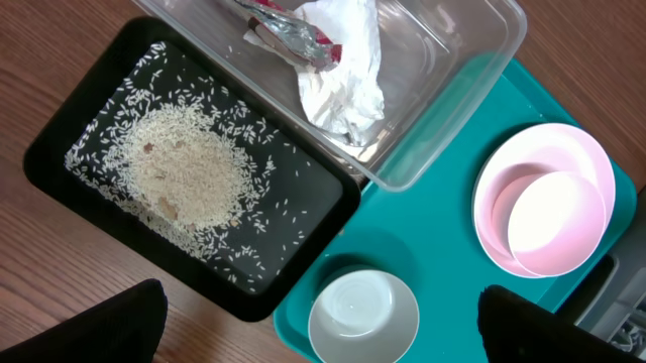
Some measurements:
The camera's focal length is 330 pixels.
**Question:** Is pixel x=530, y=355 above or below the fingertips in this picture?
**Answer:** Below

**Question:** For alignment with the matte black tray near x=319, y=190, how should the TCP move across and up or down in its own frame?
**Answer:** 0.5cm left, then 9.6cm down

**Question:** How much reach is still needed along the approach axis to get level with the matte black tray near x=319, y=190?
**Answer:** Approximately 25.3cm

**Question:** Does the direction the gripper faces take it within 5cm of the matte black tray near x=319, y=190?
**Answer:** No

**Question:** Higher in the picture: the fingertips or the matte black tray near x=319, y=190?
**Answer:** The matte black tray near x=319, y=190

